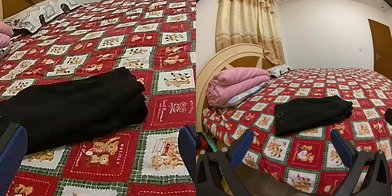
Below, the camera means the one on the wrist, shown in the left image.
Would you say pixel column 111, row 81 sits under 55 cm away from the camera? Return JSON.
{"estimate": true}
For this image, determine the depth of pixel column 178, row 103. In centimetres, please. Return JSON.
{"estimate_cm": 36.9}
Compare pixel column 73, row 12 with pixel column 19, row 184: which one is closer to the camera? Return JSON.
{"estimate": "pixel column 19, row 184"}
Pixel column 93, row 124 nearer to the lens than pixel column 73, row 47? Return JSON.
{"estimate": true}
Where along the depth axis is pixel column 118, row 147, counting from the camera in centimetres? Return JSON.
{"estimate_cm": 32.2}
